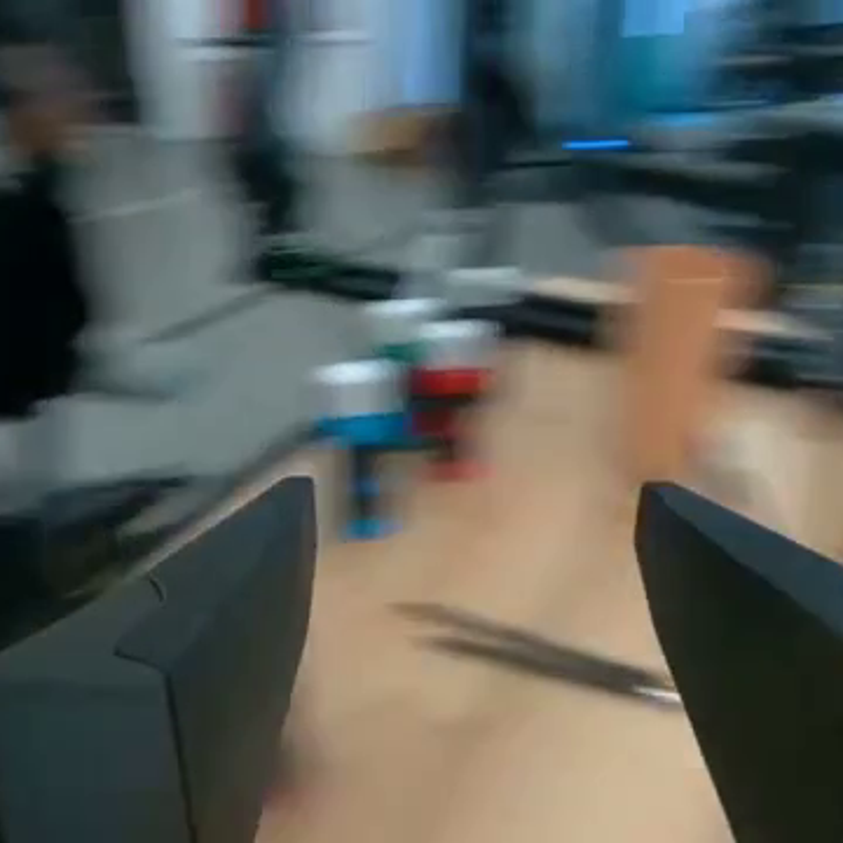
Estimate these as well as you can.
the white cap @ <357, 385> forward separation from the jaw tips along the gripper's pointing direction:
28.3 cm
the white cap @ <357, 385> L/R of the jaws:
left
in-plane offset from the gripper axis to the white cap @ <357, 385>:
left by 4.2 cm, down by 6.3 cm
